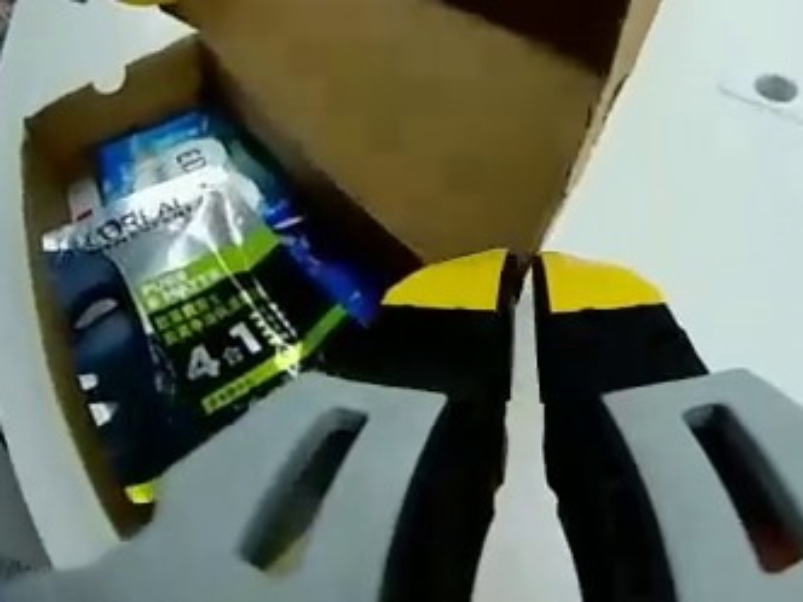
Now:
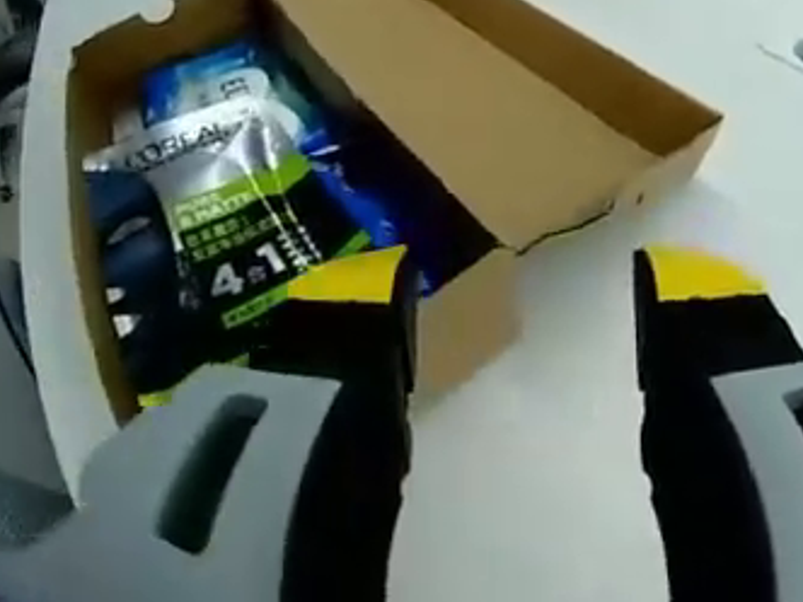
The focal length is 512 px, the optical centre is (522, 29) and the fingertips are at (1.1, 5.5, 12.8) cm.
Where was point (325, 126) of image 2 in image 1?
[286, 197]
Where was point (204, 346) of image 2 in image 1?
[188, 433]
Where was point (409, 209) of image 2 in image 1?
[377, 280]
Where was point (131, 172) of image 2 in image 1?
[93, 250]
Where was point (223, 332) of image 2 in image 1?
[205, 417]
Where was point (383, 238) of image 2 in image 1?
[356, 310]
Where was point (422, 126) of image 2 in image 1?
[385, 195]
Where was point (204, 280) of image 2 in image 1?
[179, 363]
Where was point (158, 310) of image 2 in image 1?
[134, 397]
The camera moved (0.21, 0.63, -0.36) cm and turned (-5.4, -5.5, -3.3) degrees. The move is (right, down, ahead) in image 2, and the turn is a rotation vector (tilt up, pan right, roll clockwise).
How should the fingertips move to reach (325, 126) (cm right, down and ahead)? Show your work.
Same point in image 1: (286, 197)
Lens distortion: too large to triangulate
Estimated depth: about 25.7 cm
Right of the camera: about -10.6 cm
Down from the camera: about 5.2 cm
Offset = (right, down, depth) - fingertips = (-10.6, 5.2, 25.7) - (1.1, 5.5, 12.8) = (-11.7, -0.3, 12.9) cm
Is that point where the fingertips would close? no
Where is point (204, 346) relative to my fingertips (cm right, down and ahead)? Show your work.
Same point in image 1: (188, 433)
Lens distortion: too large to triangulate
Estimated depth: about 13.4 cm
Right of the camera: about -11.7 cm
Down from the camera: about 11.7 cm
Offset = (right, down, depth) - fingertips = (-11.7, 11.7, 13.4) - (1.1, 5.5, 12.8) = (-12.8, 6.2, 0.6) cm
Is that point where the fingertips would close? no
